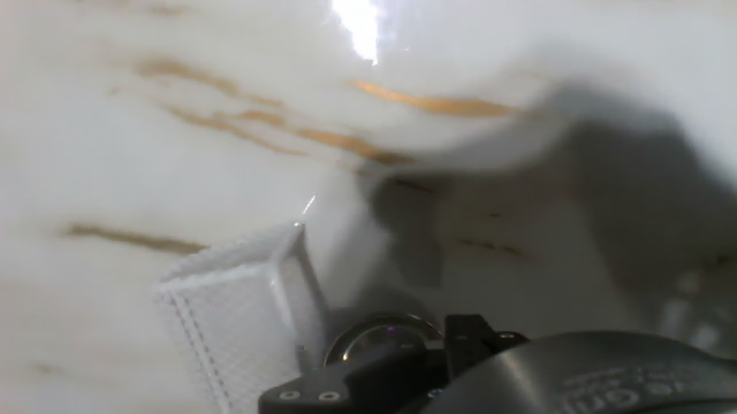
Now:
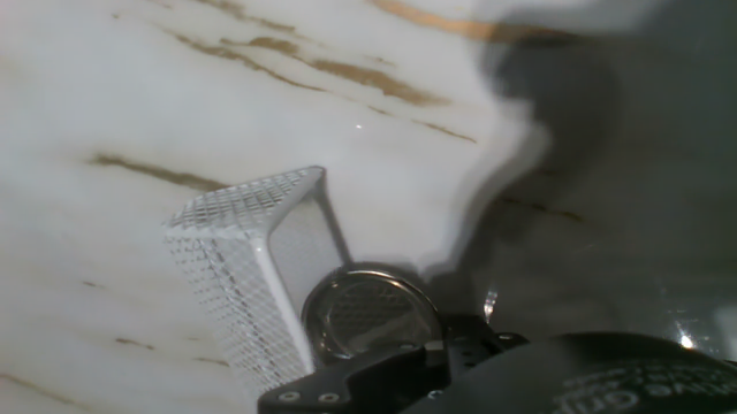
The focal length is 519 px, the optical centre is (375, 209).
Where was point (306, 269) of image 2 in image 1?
[285, 324]
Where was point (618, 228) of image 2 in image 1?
[556, 261]
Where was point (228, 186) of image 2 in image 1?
[210, 246]
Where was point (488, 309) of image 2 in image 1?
hidden
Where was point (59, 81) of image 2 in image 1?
[41, 152]
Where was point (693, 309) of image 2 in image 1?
[621, 328]
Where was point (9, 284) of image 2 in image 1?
out of view
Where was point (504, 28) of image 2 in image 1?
[461, 102]
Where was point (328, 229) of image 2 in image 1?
[307, 282]
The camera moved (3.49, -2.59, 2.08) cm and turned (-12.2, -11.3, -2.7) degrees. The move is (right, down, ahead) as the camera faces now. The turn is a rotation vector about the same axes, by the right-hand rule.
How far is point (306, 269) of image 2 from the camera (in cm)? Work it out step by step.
Match in image 1: (285, 324)
Lens distortion: small
With the camera's turn undone = (285, 324) rotated by (12.2, 11.3, 2.7) degrees = (387, 209)
Shift in x = 387 - 306 = 81 px
Pixels from centre = 387 - 375 = 12 px
Depth = (focal length * move right - pixels from centre * move ahead) / shift = (519 * 3.49 - 12 * 2.08) / 81 = (1811.31 - 24.96) / 81 = 1786.35 / 81 = 22.1 cm
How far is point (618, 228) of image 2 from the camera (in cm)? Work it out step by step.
Match in image 1: (556, 261)
Lens distortion: small
With the camera's turn undone = (556, 261) rotated by (12.2, 11.3, 2.7) degrees = (681, 161)
Shift in y = 161 - 228 = -67 px
Pixels from centre = 161 - 209 = -48 px
Depth = (focal length * move down - pixels from centre * move ahead) / shift = (519 * (-2.59) - (-48) * 2.08) / (-67) = (-1344.21 - (-99.84)) / (-67) = -1244.37 / (-67) = 18.6 cm
